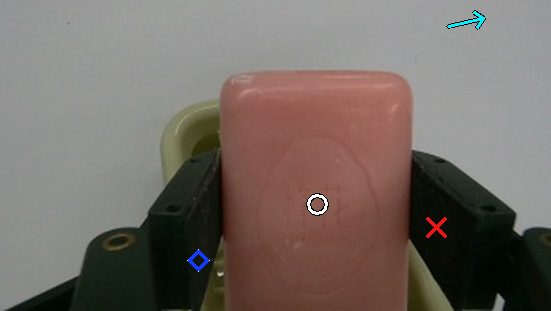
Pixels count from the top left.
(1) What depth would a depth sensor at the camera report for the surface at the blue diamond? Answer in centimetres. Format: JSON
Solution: {"value_cm": 7.2}
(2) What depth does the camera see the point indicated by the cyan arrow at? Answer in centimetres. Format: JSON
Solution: {"value_cm": 21.8}
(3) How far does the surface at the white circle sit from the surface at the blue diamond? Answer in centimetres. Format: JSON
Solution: {"value_cm": 2.8}
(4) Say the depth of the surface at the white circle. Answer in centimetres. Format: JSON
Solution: {"value_cm": 7.8}
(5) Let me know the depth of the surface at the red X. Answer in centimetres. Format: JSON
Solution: {"value_cm": 7.7}
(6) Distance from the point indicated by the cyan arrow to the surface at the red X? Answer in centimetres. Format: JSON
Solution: {"value_cm": 20.0}
